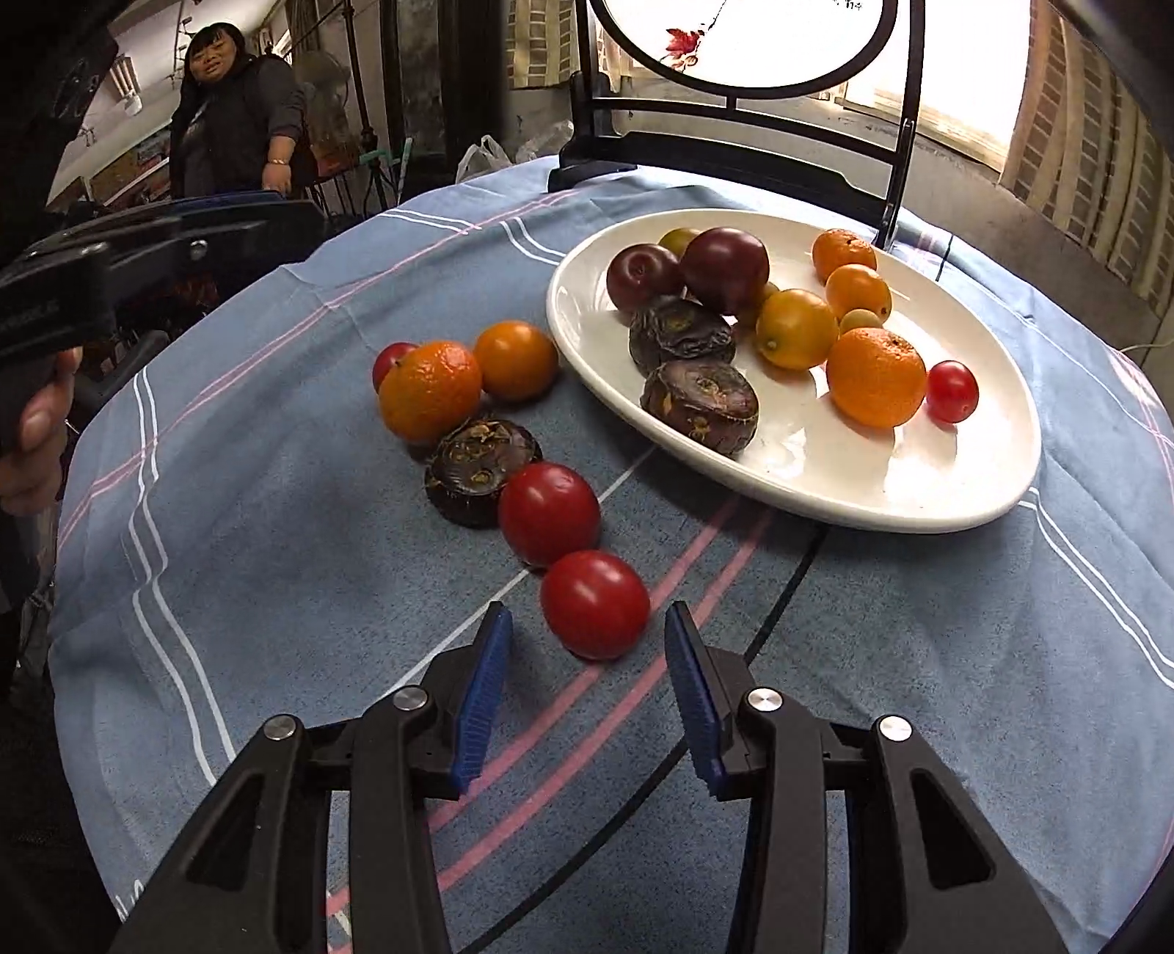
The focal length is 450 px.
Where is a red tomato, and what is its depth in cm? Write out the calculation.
Pixel: (596, 607)
Opposite edges: (559, 559), (632, 647)
Apparent size = sqrt((632 - 559)^2 + (647 - 559)^2) = 114 px
Real size: about 3.0 cm
Depth = focal length * real size / apparent size = 450 * 3.0 / 114 = 11.8 cm
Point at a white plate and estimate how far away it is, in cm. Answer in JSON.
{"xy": [923, 475], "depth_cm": 14.8}
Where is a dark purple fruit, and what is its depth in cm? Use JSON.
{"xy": [723, 266], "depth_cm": 16.4}
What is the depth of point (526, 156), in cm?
87.8
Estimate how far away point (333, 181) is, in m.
2.028
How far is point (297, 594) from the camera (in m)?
0.137
